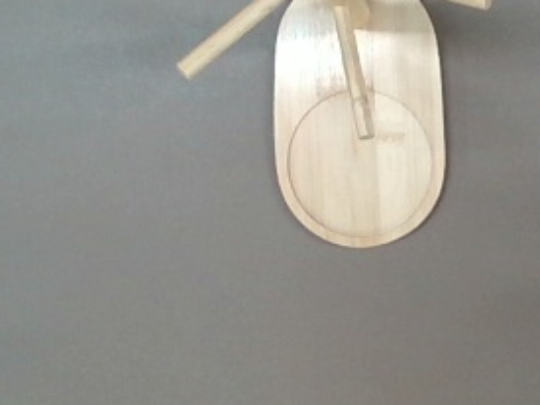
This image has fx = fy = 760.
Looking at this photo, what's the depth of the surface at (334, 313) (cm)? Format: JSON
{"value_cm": 63.6}
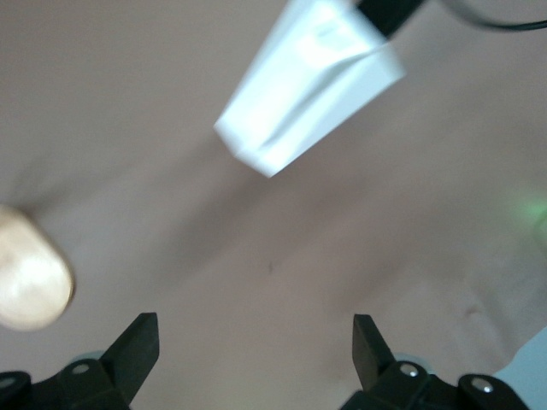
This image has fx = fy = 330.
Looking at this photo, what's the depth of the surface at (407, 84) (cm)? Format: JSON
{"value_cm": 67.0}
